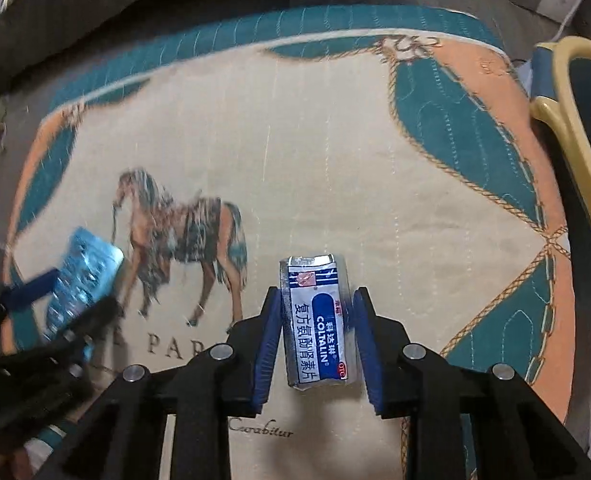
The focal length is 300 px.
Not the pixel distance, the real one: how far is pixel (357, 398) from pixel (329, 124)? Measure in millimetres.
157
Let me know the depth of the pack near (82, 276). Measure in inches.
6.7
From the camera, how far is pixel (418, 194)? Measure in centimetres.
14.8
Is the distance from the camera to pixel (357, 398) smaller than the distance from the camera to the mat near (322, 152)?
yes
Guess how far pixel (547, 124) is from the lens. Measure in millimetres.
120
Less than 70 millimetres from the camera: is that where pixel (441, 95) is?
no
